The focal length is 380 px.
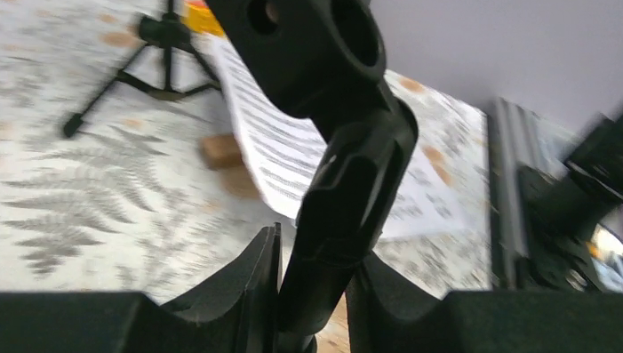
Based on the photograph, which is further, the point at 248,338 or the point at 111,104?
the point at 111,104

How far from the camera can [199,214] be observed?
0.978 feet

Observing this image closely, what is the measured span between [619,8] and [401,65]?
1.042 feet

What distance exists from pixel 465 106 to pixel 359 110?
22.08 inches

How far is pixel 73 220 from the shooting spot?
265 mm

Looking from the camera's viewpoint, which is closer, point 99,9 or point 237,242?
point 237,242

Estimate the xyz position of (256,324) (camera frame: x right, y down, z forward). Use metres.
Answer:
(-0.012, 0.032, 0.081)

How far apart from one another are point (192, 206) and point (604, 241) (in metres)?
0.440

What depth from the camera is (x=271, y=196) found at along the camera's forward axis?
27.7 centimetres

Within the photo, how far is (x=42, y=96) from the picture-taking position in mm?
346

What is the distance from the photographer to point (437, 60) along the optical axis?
65.9cm

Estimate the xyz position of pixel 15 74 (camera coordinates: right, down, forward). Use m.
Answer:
(-0.275, -0.095, 0.357)

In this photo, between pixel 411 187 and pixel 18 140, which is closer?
pixel 18 140

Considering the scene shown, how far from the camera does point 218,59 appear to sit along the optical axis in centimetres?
40.8

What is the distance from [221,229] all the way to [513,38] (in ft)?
1.854

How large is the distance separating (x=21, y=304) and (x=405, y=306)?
0.060m

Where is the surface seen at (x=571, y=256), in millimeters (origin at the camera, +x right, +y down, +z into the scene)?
(258, 79, 369)

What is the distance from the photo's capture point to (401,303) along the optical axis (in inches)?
2.92

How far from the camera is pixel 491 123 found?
22.73 inches

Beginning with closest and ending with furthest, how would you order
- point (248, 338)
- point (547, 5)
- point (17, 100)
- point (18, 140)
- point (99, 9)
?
point (248, 338), point (18, 140), point (17, 100), point (99, 9), point (547, 5)

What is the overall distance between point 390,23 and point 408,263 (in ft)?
1.527

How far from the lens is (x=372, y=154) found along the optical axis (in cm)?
7.6

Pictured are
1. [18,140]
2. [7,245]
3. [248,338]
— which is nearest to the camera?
[248,338]
